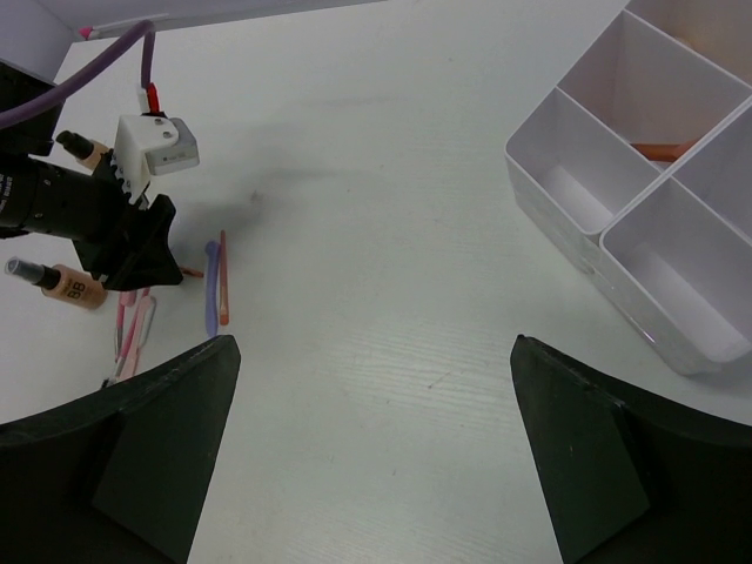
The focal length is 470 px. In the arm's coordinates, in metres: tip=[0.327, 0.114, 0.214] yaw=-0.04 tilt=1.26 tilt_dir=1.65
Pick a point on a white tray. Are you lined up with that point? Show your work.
White tray: at (659, 234)
Where the gripper would land if it went straight down: (479, 411)
Gap right in the picture ≈ 0.132 m
Gap up in the picture ≈ 0.102 m
Picture right, in the arm's axes = (cos(yaw), sin(yaw)) = (cos(-0.04), sin(-0.04)) = (0.999, -0.040)
Picture up, in the arm's axes = (-sin(yaw), cos(yaw)) = (0.040, 0.999)
Move = gap right * picture right + gap up * picture up = 0.132 * (0.999, -0.040) + 0.102 * (0.040, 0.999) = (0.136, 0.097) m
Goal = tip + move = (0.327, 0.114) + (0.136, 0.097) = (0.463, 0.211) m
Distance to move = sqrt(0.136^2 + 0.097^2) = 0.167 m
Lined up (within 0.02 m)? 0.167 >= 0.02, so no
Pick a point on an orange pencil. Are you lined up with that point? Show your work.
Orange pencil: at (223, 235)
Where the gripper would land if it went straight down: (479, 411)
Gap right in the picture ≈ -0.247 m
Gap up in the picture ≈ 0.188 m
Picture right, in the arm's axes = (cos(yaw), sin(yaw)) = (cos(-0.04), sin(-0.04)) = (0.999, -0.040)
Picture up, in the arm's axes = (-sin(yaw), cos(yaw)) = (0.040, 0.999)
Move = gap right * picture right + gap up * picture up = -0.247 * (0.999, -0.040) + 0.188 * (0.040, 0.999) = (-0.239, 0.198) m
Goal = tip + move = (0.327, 0.114) + (-0.239, 0.198) = (0.088, 0.312) m
Distance to move = sqrt((-0.239)^2 + 0.198^2) = 0.310 m
Lined up (within 0.02 m)? 0.310 >= 0.02, so no
